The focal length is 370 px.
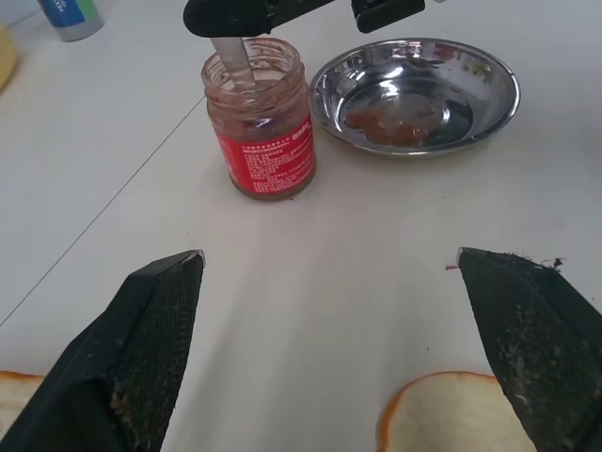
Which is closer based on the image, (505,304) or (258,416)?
(505,304)

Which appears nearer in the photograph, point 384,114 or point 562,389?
point 562,389

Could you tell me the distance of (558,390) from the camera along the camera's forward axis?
2.54 inches

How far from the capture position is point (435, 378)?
15.8 cm

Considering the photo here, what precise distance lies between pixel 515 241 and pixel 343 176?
108 millimetres

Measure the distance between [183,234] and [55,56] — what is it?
0.360m

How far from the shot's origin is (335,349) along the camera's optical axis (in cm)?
17.7

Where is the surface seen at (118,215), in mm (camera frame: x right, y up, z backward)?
(-122, 10, -253)

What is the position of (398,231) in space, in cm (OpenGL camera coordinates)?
(5.7, -0.1, -21.5)

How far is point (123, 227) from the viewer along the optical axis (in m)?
0.245

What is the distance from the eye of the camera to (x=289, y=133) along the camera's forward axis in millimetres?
206

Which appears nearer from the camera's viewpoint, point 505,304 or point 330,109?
point 505,304

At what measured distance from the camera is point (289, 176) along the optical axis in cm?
22.8

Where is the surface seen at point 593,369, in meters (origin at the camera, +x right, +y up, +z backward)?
(0.046, -0.022, -0.057)

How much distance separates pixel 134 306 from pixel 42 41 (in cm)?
56.0

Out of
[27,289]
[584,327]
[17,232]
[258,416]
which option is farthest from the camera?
[17,232]

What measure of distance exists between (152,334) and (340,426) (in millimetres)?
116

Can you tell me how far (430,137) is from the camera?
26.0 cm

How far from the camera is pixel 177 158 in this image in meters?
0.283

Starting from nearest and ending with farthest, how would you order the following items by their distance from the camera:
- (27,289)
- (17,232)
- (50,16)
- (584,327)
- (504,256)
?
(584,327) < (504,256) < (27,289) < (17,232) < (50,16)

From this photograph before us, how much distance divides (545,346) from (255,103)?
162mm

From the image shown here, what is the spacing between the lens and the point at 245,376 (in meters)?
0.174

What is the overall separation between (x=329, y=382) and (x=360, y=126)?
0.184m
